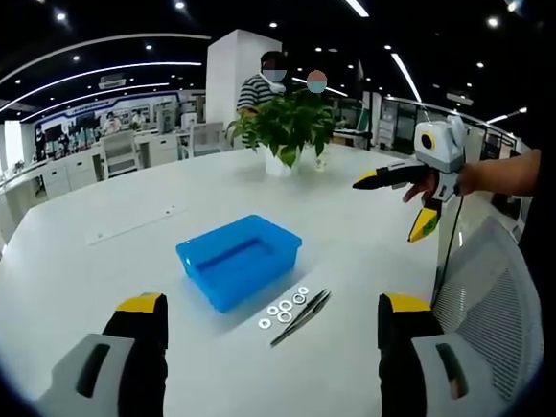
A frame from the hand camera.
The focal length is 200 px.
the point at column 208, row 108 depth from viewpoint: 3333 millimetres
depth to the point at column 389, row 229: 456 millimetres
farther one between the point at column 418, row 280 and the point at column 347, row 114: the point at column 347, row 114
the point at column 382, row 178 observed depth: 270 millimetres
distance camera to the point at column 330, row 342: 205 millimetres
viewer distance to the point at column 127, row 119: 3832 millimetres
